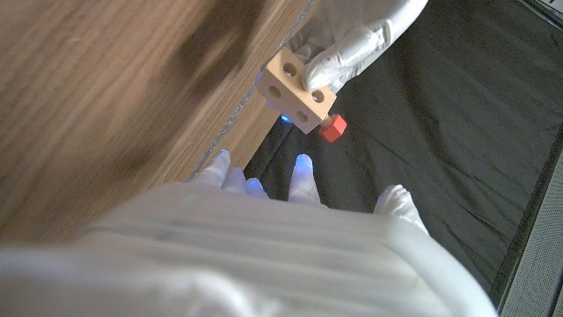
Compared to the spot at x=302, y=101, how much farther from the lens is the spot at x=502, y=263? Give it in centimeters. About 42.5 centimeters
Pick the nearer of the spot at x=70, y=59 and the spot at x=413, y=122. The spot at x=70, y=59
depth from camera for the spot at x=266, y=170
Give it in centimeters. About 60.9 centimeters
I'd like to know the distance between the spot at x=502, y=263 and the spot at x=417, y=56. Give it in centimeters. About 66.6 centimeters
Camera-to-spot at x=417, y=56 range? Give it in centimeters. About 69.6 centimeters
